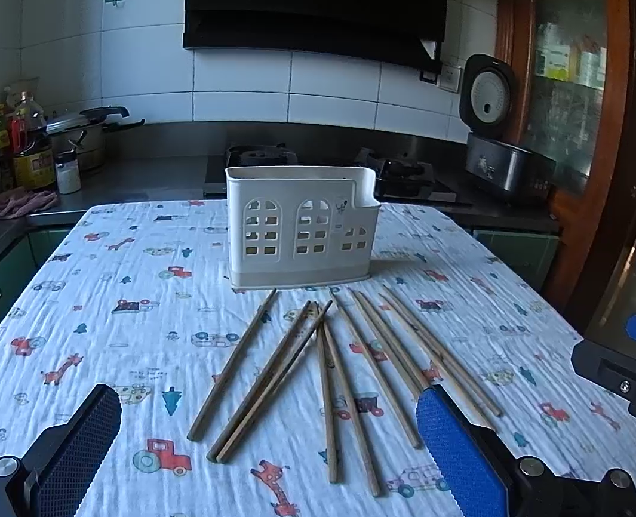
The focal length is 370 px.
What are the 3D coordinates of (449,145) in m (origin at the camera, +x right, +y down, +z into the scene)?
(0.547, -0.463, 1.403)

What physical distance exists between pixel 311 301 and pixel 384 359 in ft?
0.40

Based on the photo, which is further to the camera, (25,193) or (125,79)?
(125,79)

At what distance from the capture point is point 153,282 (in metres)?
0.45

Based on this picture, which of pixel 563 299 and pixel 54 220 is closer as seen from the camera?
pixel 54 220

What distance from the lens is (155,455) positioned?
0.23 m

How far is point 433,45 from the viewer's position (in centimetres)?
115.5

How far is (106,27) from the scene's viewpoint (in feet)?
3.00

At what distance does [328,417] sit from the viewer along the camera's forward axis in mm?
289

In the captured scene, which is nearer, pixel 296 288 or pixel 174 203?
pixel 296 288

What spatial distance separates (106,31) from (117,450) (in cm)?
128.2

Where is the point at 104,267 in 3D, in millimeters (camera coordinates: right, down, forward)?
(-305, 9, 468)

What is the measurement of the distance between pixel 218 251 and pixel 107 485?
38.9 centimetres

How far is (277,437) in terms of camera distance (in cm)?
27.0

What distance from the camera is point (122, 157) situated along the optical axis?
112.2 centimetres

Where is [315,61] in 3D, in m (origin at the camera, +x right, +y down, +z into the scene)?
(0.011, -0.691, 1.161)

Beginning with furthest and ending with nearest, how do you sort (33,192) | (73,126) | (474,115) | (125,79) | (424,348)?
(474,115), (125,79), (73,126), (33,192), (424,348)

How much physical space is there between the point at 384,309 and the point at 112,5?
1.27 metres

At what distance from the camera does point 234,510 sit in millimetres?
206

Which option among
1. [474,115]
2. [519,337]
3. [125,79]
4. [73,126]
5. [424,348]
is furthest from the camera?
[474,115]

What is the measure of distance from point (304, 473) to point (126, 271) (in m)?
0.37

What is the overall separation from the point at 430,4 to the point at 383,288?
3.773 feet

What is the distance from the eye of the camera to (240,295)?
447mm
